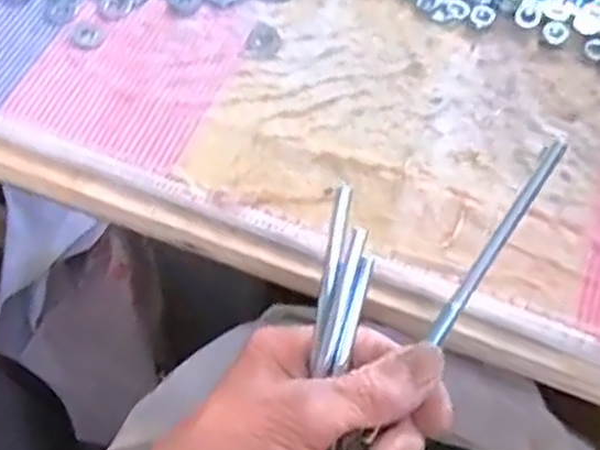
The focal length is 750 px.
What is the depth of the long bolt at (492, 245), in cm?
30.5
